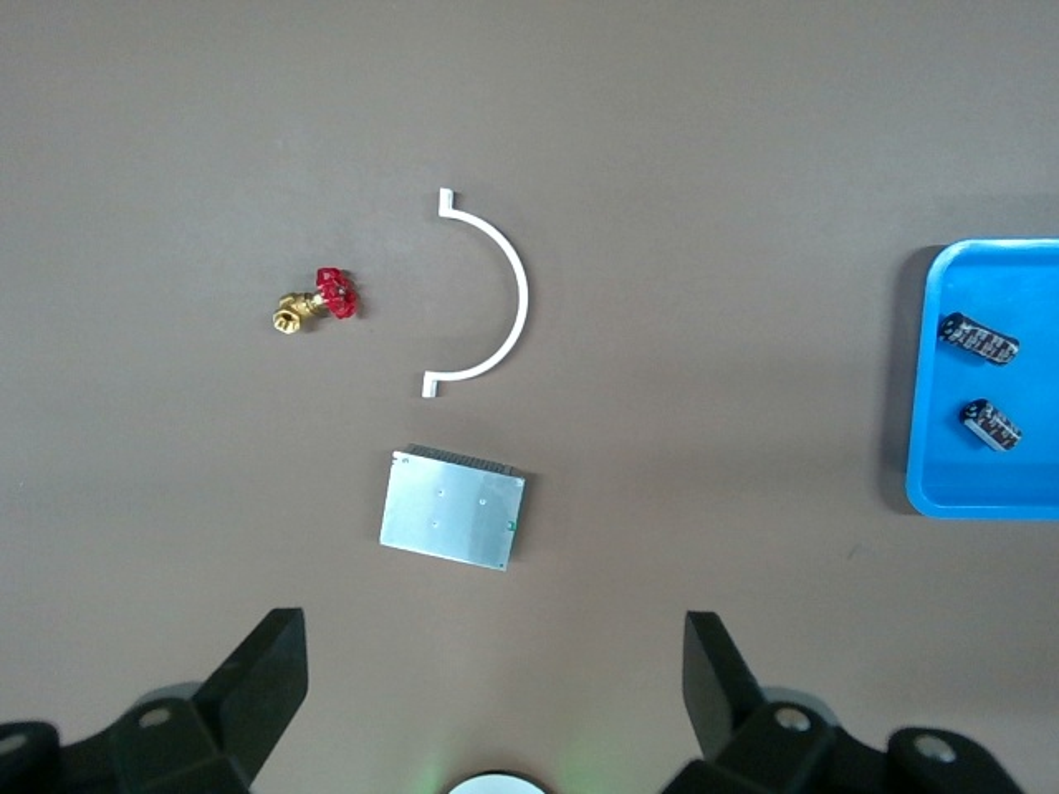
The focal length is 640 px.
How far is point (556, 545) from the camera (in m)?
0.667
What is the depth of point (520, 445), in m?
0.651
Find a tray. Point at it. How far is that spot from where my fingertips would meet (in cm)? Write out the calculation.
Where the fingertips would meet: pixel (494, 646), depth: about 16.4 cm
Tray: pixel (1001, 282), depth: about 59.7 cm
Ahead = object depth - fingertip depth = 59.7 - 16.4 = 43.3 cm
Right of the fingertips: about 44.9 cm
Down from the fingertips: about -17.7 cm
Straight-line distance = sqrt(ahead^2 + right^2 + down^2) = sqrt(43.3^2 + 44.9^2 + (-17.7)^2) = 64.8 cm
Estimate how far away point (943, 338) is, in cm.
60.1
